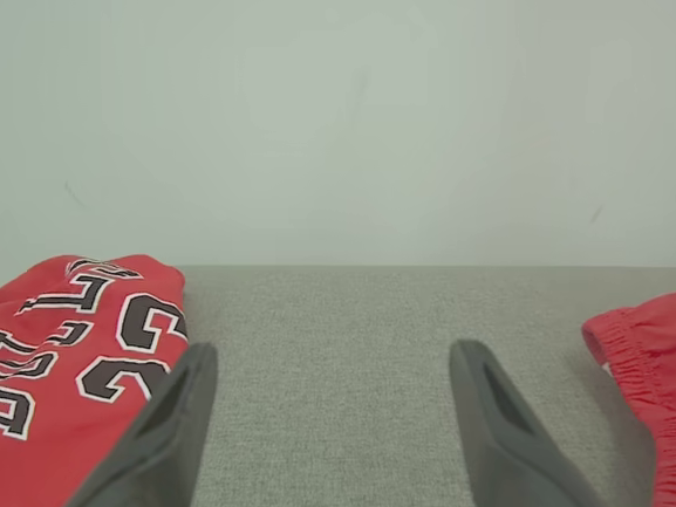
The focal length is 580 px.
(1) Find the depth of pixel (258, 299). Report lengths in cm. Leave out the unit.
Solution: 41.1
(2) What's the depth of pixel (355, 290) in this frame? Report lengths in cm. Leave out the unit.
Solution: 42.7
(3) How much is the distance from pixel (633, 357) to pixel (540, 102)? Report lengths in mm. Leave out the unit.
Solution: 376
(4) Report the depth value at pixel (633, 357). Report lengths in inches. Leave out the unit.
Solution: 11.1
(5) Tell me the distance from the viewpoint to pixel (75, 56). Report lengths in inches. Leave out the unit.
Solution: 22.6
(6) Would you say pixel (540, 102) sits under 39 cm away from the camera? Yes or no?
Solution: No.
